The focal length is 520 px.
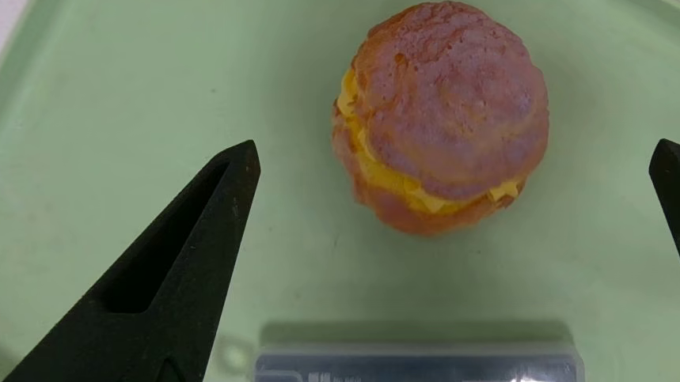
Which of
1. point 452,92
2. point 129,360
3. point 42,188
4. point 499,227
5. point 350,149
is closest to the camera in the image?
point 129,360

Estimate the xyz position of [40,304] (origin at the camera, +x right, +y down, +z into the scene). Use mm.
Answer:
(-129, 49, 244)

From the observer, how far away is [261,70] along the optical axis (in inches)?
8.56

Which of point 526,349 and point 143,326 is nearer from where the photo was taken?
point 143,326

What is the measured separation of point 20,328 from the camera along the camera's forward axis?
0.247 metres

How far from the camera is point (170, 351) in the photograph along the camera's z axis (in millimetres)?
79

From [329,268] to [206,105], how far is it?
3.37 inches

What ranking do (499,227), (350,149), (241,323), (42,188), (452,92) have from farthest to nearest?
(42,188), (241,323), (499,227), (350,149), (452,92)

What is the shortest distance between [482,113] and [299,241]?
10.2 centimetres

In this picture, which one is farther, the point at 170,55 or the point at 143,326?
the point at 170,55

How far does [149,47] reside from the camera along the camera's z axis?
229mm

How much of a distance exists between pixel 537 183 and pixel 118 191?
0.576ft

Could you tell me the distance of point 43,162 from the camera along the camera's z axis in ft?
0.794

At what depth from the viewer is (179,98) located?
22.6 centimetres

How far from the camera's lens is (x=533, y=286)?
0.636 feet

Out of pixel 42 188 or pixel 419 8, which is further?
pixel 42 188

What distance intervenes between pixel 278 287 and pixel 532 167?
11.6 cm

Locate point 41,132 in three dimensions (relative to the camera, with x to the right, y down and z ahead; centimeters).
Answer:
(-12.9, -2.6, 24.2)

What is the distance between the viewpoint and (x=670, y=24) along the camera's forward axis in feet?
0.587

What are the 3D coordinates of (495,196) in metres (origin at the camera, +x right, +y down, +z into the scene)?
(0.050, 0.002, 0.161)

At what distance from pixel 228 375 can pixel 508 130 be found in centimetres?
15.6

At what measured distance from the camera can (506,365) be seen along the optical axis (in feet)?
0.602
